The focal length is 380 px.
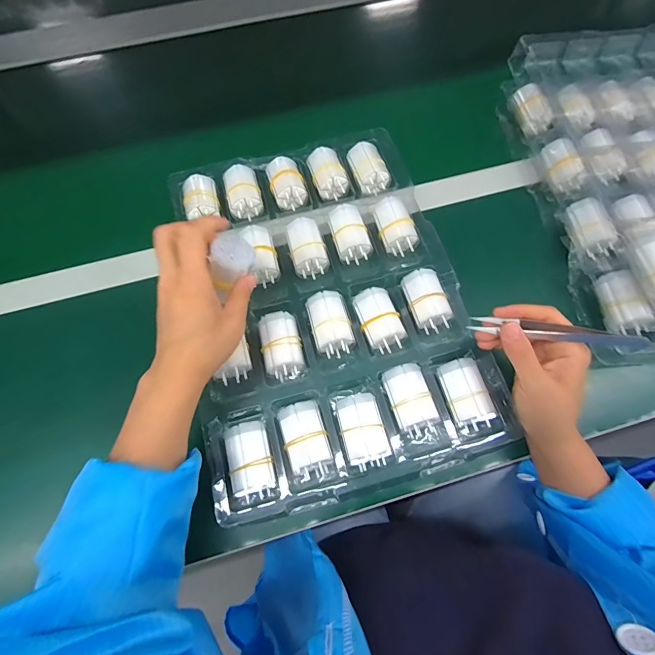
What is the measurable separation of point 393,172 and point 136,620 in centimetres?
48.0

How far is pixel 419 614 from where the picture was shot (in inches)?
9.42

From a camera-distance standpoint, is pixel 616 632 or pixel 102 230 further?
pixel 102 230

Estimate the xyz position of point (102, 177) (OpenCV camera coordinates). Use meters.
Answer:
(-0.303, -0.202, 0.511)

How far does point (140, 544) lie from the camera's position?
233 millimetres

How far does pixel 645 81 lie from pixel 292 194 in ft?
1.559

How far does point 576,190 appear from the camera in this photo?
1.459ft

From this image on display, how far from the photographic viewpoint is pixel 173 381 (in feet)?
0.952

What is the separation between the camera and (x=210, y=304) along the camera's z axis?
285mm

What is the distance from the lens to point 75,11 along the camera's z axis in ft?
2.877

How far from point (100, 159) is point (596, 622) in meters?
0.672

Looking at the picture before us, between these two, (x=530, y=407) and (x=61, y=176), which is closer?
(x=530, y=407)

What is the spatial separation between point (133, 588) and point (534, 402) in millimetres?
313

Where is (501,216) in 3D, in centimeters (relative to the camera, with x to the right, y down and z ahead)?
(20.9, -13.4, 45.8)

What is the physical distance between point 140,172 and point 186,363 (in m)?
0.391

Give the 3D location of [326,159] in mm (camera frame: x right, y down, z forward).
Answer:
(-2, -199, 452)

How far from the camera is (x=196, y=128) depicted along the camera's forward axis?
1.855 ft

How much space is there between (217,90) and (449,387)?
533 millimetres

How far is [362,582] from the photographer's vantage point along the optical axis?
0.941 feet

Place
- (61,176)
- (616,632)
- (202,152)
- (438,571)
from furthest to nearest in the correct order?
1. (202,152)
2. (61,176)
3. (438,571)
4. (616,632)

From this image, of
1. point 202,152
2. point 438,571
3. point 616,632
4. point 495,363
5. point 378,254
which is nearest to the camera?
point 616,632

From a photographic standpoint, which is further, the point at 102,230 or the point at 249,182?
the point at 102,230

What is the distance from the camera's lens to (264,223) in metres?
0.433
